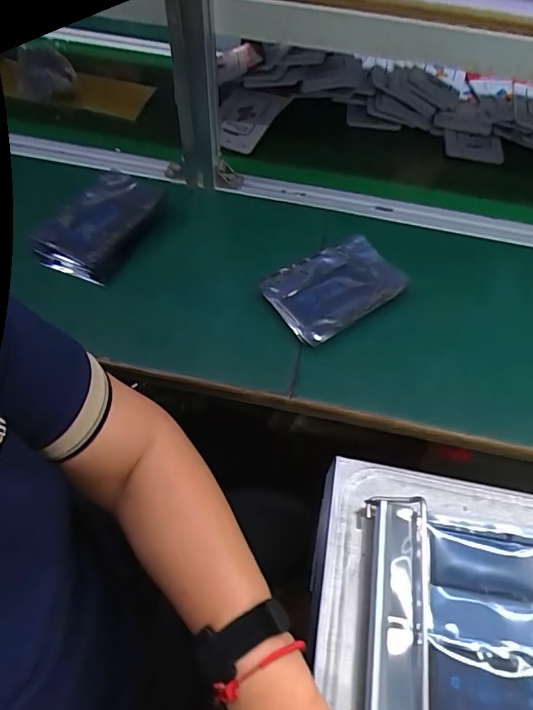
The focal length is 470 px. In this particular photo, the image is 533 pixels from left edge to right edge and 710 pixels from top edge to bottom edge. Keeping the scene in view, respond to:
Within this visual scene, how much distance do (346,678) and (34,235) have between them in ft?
1.74

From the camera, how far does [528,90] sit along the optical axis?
0.71 metres

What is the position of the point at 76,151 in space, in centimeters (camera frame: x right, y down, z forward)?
(-26.3, -28.1, 64.5)

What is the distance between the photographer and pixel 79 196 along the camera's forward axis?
22.79 inches

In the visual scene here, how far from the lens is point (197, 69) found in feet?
1.61

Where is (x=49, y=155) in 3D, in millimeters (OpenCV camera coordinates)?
(-297, -273, 637)

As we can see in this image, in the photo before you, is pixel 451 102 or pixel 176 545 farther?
pixel 451 102

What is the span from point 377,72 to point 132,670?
853 millimetres

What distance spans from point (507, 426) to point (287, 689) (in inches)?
12.80

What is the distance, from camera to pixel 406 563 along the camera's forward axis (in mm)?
380

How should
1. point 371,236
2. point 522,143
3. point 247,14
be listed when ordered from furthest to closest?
1. point 522,143
2. point 371,236
3. point 247,14

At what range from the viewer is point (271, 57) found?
683 mm

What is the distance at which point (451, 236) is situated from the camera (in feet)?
2.00

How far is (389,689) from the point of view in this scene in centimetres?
34.6

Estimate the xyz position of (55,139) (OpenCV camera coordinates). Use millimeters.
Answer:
(-302, -309, 667)

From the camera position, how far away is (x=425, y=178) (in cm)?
73.2

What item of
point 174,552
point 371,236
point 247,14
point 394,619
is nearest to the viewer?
point 174,552

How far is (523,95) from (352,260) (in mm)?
456

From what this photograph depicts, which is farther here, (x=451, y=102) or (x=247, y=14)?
(x=451, y=102)

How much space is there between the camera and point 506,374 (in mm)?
498

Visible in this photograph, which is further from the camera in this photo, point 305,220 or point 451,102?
point 451,102

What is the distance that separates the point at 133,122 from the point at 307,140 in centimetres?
26.9

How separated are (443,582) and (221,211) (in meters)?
0.49
